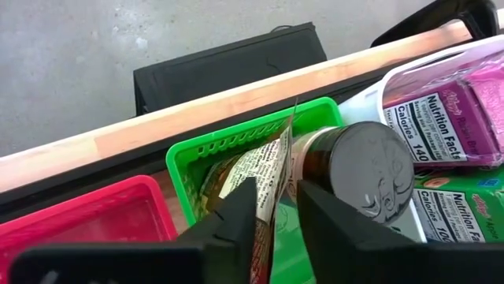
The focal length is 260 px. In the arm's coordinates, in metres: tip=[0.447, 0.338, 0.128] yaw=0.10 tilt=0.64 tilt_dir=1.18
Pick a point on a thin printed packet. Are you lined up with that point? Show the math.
Thin printed packet: at (264, 177)
Going straight down, the gripper lands at: (277, 189)
Offset right in the image ~ -0.007 m
Offset up in the image ~ 0.005 m
Image right, in the arm's axes = (cos(yaw), sin(yaw)) = (cos(0.10), sin(0.10)) = (0.995, 0.100)
Image up, in the arm's axes = (-sin(yaw), cos(yaw)) = (-0.100, 0.995)
Move = offset right * image right + offset up * image up = -0.007 * (0.995, 0.100) + 0.005 * (-0.100, 0.995) = (-0.007, 0.004) m
Target = tip + move = (0.447, 0.338) + (-0.007, 0.004) = (0.440, 0.342) m
Length of the move = sqrt((-0.007)**2 + 0.004**2) = 0.008 m
Lined up (within 0.02 m)? 0.008 < 0.02, so yes
